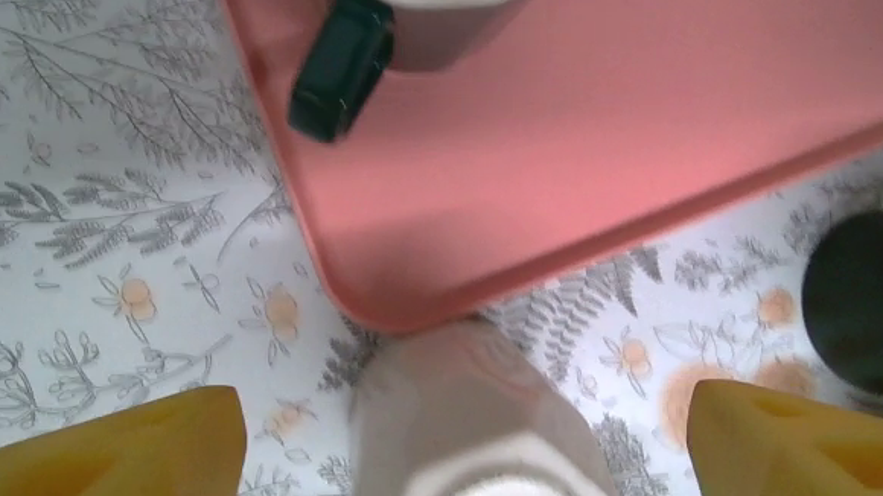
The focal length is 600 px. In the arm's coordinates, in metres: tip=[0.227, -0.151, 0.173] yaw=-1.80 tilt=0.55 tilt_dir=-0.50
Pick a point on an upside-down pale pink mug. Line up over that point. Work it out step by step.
Upside-down pale pink mug: pixel (480, 451)
Spot straight below the gripper: (403, 304)
Error right in the picture: about 0.012 m
Error up in the picture: about -0.025 m
Picture right, in the arm's axes = (cos(yaw), sin(yaw)) = (cos(-1.80), sin(-1.80)) = (-0.227, -0.974)
Picture up, in the arm's axes = (-sin(yaw), cos(yaw)) = (0.974, -0.227)
Move = error right * picture right + error up * picture up = 0.012 * (-0.227, -0.974) + (-0.025) * (0.974, -0.227) = (-0.027, -0.006) m
Target = tip + move = (0.227, -0.151) + (-0.027, -0.006) = (0.200, -0.157) m
Distance to move = sqrt((-0.027)^2 + (-0.006)^2) = 0.028 m
Lined up already (within 0.02 m)? 0.028 >= 0.02, so no
